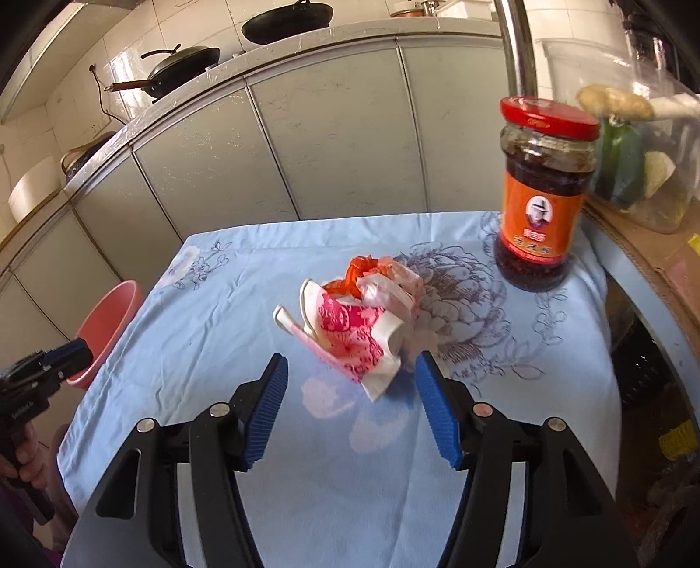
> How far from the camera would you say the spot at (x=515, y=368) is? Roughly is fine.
It's about 144 millimetres away.
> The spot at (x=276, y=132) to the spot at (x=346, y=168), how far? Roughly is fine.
About 219 millimetres apart.
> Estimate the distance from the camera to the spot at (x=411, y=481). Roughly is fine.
117 millimetres.
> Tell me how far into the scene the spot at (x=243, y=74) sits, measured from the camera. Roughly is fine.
Somewhere near 465 millimetres.
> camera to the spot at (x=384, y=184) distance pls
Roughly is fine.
The depth is 744 millimetres.
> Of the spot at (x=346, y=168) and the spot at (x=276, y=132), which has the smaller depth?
I'd say the spot at (x=276, y=132).
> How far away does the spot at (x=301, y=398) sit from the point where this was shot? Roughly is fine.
About 170 millimetres from the camera.
